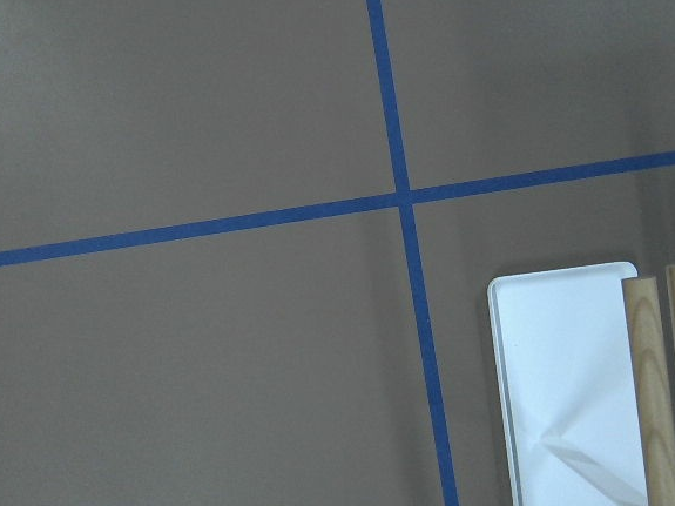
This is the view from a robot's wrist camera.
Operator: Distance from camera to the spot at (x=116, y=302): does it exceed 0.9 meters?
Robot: no
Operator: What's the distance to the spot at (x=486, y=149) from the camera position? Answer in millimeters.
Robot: approx. 393 millimeters
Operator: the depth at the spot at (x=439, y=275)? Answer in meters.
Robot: approx. 0.391 meters
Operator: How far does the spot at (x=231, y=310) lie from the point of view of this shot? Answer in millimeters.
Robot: approx. 389 millimeters
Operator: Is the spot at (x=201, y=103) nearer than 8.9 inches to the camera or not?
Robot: no
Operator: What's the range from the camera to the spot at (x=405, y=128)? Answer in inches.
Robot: approx. 15.5 inches
